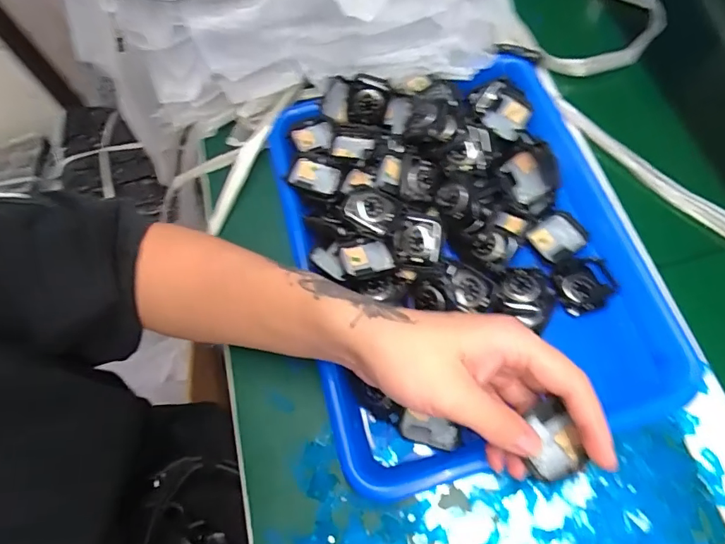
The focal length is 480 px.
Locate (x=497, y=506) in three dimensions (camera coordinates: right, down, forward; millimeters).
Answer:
(90, 155, 310)

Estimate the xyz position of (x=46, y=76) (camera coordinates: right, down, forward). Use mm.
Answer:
(-823, -510, 1287)

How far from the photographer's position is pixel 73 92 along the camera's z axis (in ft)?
4.587

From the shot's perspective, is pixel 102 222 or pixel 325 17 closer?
pixel 102 222

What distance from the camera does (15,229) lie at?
11.95 inches

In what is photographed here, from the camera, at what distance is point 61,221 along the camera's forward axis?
332 millimetres

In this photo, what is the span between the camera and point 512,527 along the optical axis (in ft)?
1.002

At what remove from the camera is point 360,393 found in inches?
13.22

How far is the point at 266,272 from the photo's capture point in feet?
1.029

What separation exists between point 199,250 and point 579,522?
0.314 m

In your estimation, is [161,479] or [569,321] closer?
[569,321]

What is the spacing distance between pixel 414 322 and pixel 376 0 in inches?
10.17

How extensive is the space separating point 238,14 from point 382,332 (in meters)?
0.278

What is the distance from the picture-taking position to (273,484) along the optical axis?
336 millimetres

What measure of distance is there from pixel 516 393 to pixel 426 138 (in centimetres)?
20.5

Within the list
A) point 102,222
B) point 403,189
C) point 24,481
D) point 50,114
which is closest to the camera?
point 24,481

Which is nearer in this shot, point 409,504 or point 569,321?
point 409,504

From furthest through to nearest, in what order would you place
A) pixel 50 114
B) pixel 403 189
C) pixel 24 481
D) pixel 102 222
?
pixel 50 114 → pixel 403 189 → pixel 102 222 → pixel 24 481

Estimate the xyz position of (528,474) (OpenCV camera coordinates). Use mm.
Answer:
(93, 113, 262)

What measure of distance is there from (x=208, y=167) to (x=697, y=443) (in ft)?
1.465

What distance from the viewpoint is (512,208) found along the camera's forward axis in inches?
14.69

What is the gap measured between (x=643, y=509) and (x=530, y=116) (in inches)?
12.25

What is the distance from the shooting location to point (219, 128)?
17.98 inches
